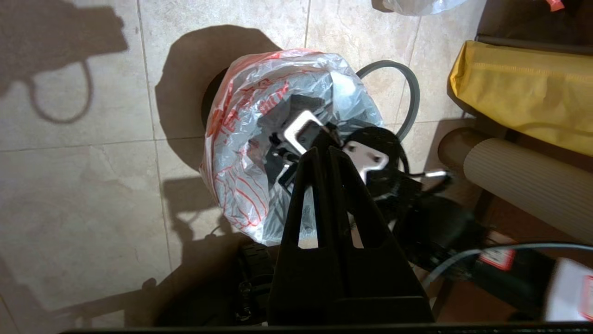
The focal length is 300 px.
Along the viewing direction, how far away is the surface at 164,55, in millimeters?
528 millimeters, roughly.
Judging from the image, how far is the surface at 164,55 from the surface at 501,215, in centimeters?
roughly 121.2 centimeters
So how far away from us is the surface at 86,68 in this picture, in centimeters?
About 49.2 centimeters from the camera.
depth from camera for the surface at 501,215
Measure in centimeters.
Its depth is about 110.6 centimeters.
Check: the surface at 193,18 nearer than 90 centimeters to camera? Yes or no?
yes
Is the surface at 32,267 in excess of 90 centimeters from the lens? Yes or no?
no
